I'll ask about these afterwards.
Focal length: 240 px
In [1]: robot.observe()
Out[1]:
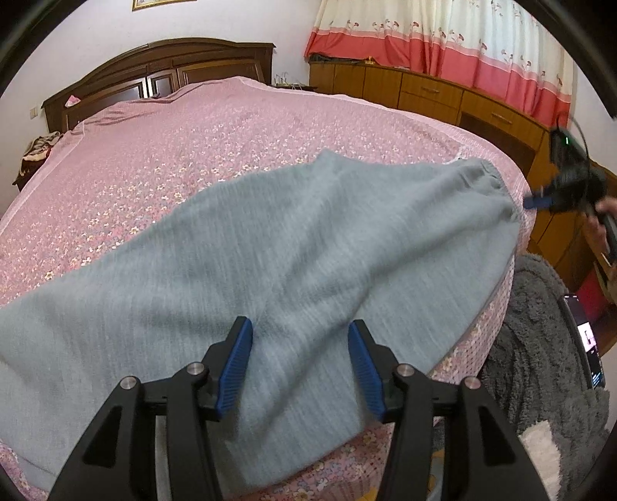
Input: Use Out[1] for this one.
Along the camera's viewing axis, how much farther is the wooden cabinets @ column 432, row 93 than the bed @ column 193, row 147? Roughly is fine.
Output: Roughly 865mm.
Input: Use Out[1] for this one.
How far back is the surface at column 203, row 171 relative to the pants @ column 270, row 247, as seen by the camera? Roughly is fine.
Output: Depth difference is 107mm.
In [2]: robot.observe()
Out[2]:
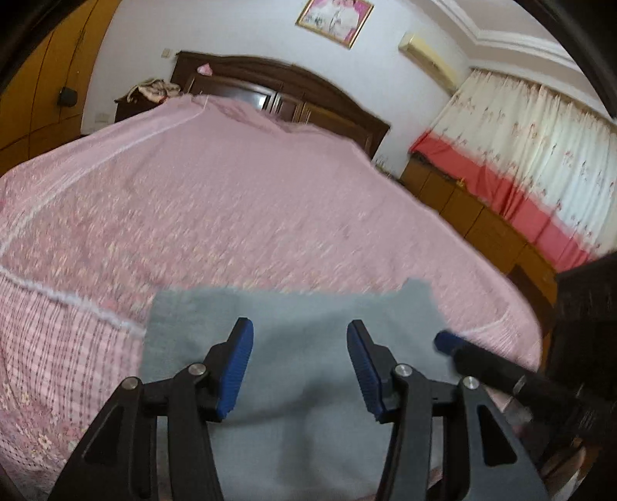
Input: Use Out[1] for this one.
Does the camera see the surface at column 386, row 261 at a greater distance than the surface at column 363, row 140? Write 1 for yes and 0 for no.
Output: 0
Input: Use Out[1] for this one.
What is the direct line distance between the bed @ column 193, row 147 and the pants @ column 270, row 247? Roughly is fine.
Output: My estimate is 299mm.
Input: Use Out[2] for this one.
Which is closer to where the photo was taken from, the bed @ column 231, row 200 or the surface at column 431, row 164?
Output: The closer one is the bed @ column 231, row 200.
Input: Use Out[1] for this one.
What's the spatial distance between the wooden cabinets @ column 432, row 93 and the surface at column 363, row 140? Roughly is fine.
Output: I'd say 1567mm.
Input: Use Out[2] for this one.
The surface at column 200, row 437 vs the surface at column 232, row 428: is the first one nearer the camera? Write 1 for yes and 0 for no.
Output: 1
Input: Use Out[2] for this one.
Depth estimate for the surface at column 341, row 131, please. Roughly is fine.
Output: Maybe 1957mm.
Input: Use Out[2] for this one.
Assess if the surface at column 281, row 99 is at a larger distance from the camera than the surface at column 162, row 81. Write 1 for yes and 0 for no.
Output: 1
